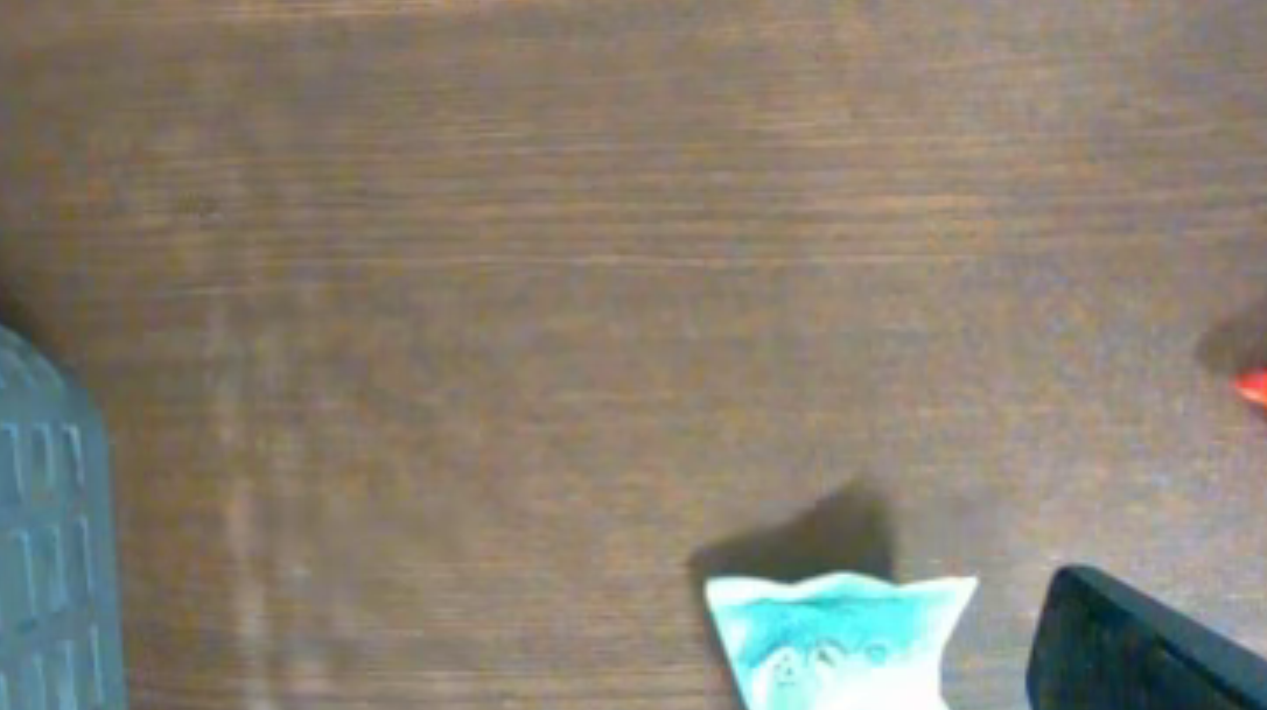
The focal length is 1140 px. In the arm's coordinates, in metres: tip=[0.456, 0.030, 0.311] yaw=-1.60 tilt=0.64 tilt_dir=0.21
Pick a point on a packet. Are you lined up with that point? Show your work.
Packet: at (834, 641)
Spot straight below the gripper: (630, 475)
Error right in the picture: about 0.067 m
Error up in the picture: about -0.051 m
Picture right, in the arm's axes = (cos(yaw), sin(yaw)) = (cos(-1.60), sin(-1.60)) = (-0.029, -1.000)
Picture up, in the arm's axes = (-sin(yaw), cos(yaw)) = (1.000, -0.029)
Move = error right * picture right + error up * picture up = 0.067 * (-0.029, -1.000) + (-0.051) * (1.000, -0.029) = (-0.053, -0.066) m
New position = tip + move = (0.456, 0.030) + (-0.053, -0.066) = (0.403, -0.036) m
Distance to move = sqrt((-0.053)^2 + (-0.066)^2) = 0.085 m
Lined up (within 0.02 m)? 0.085 >= 0.02, so no
